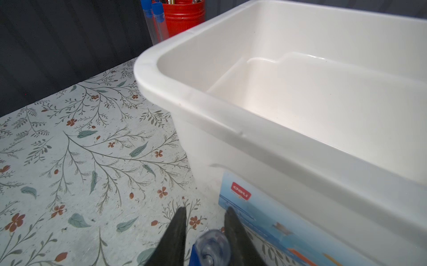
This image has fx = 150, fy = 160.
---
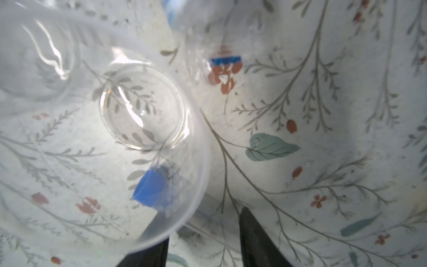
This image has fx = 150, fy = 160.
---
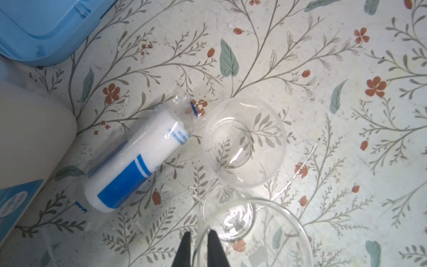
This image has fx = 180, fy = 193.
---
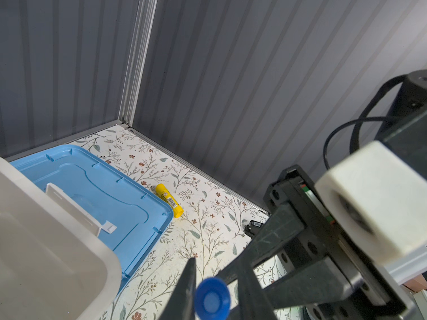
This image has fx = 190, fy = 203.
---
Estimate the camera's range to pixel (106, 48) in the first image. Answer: Its depth is about 17.1 inches.
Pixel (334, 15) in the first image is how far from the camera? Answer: That's 7.1 inches.
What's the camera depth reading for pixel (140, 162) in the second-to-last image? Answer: The depth is 4.7 inches.
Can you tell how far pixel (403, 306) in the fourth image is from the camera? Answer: 3.9 inches, roughly.
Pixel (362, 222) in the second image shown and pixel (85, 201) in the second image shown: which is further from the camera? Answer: I'd go with pixel (362, 222) in the second image shown.
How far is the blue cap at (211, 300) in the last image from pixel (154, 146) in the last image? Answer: About 25.1 inches apart.
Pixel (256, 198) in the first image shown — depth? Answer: The depth is 4.2 inches.
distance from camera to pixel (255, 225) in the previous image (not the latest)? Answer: I'd say 6.1 inches.
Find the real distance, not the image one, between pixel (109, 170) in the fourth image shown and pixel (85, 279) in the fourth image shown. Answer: I'd say 13.0 inches.
